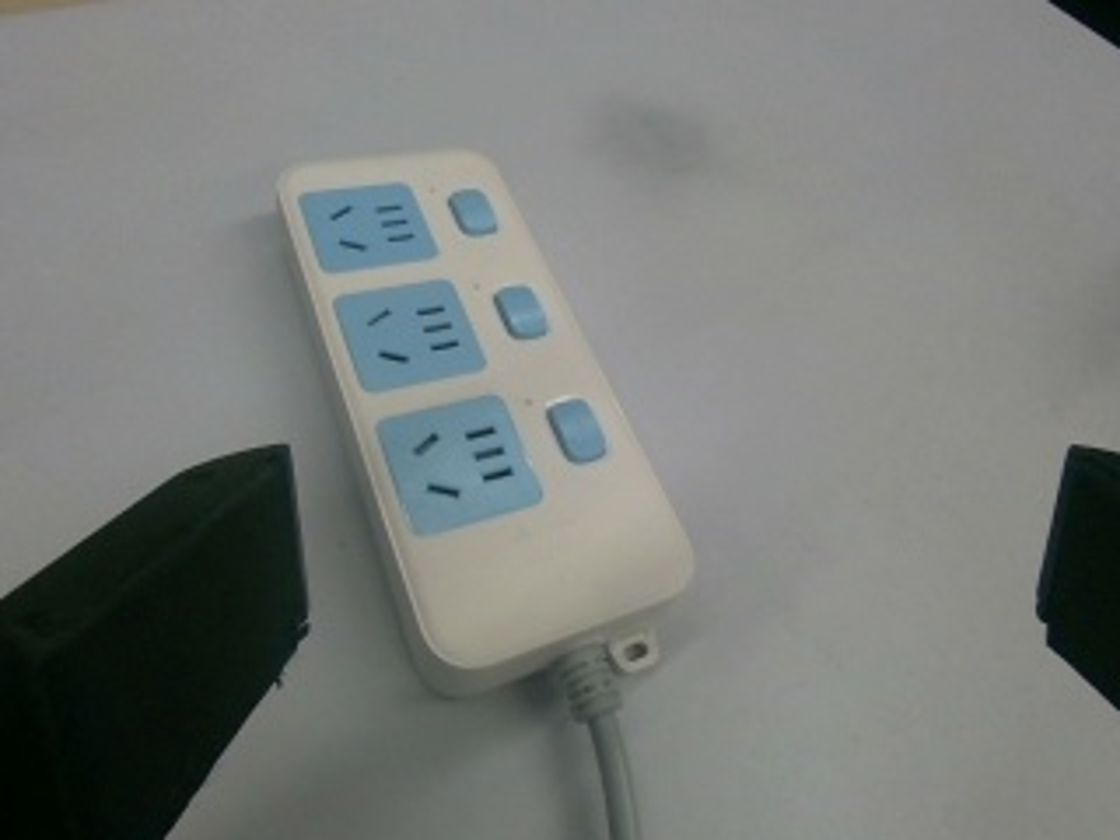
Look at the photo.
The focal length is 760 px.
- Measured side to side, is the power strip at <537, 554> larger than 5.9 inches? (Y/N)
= N
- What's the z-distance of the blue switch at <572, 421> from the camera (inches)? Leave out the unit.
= 8.2
